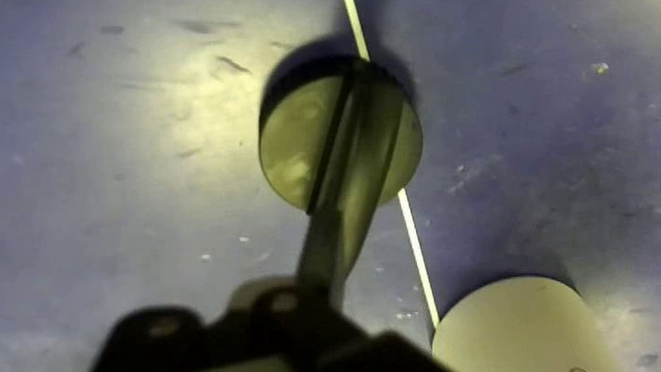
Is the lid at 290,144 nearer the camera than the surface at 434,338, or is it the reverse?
Closer: the lid at 290,144
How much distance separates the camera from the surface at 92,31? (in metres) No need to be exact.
Somewhere near 0.27 m.
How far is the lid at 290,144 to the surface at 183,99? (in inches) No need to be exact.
That's roughly 2 in.
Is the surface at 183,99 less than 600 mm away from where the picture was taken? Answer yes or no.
Yes
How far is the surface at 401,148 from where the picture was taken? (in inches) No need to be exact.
Roughly 11 in from the viewpoint.
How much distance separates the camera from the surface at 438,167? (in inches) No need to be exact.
12 in from the camera.
